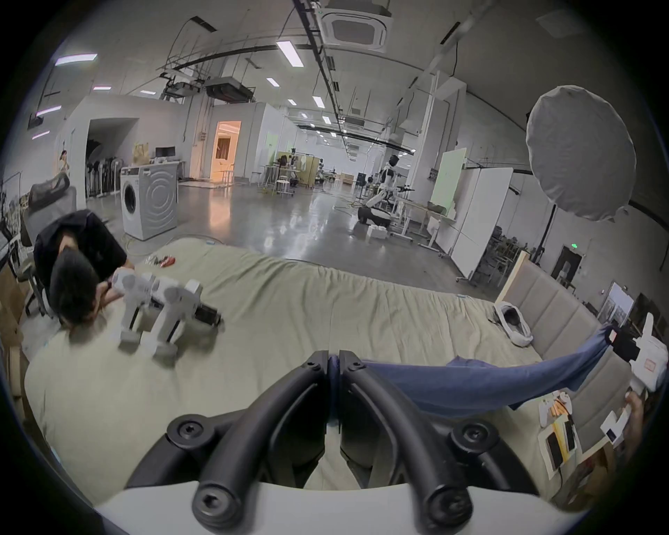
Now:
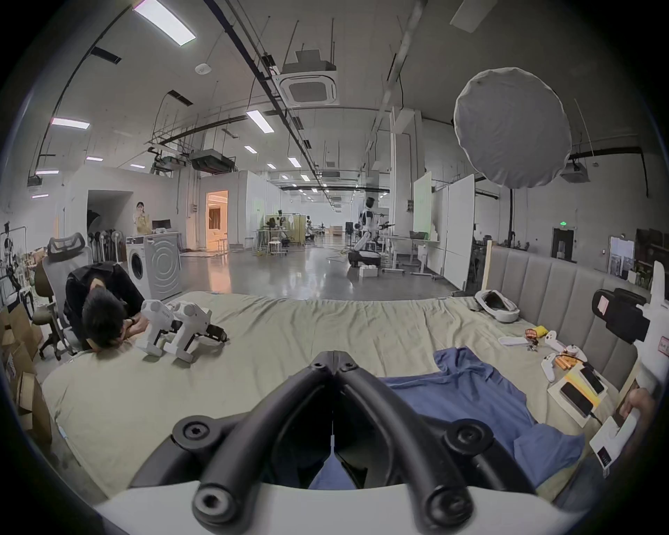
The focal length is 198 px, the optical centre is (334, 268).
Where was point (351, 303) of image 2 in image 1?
[370, 283]
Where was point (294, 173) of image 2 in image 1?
[316, 113]
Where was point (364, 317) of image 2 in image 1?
[385, 307]
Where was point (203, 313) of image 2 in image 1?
[190, 294]
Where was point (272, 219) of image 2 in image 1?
[283, 157]
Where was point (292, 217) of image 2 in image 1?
[305, 158]
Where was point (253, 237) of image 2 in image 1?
[261, 172]
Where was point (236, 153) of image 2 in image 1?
[256, 84]
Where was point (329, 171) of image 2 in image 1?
[353, 118]
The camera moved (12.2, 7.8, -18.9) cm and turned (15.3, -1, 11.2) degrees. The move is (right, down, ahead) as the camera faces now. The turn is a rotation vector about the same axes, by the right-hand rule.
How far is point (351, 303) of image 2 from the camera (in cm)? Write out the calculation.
Match in image 1: (370, 283)
Lens distortion: small
Without the rotation = (370, 283) rotated by (-15.3, 1, -11.2) degrees = (383, 330)
Shift in x = 383 − 351 = 32 px
Pixels from centre = 383 − 334 = 49 px
Depth = (focal length × move right − pixels from centre × move ahead) / shift = (198 × 12.2 − 49 × (-18.9)) / 32 = (2415.6 − (-926.1)) / 32 = 3341.7 / 32 = 104.4 cm
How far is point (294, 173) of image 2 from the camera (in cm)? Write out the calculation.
Match in image 1: (316, 113)
Lens distortion: too large to triangulate
Depth by eye ≈ 718.7 cm
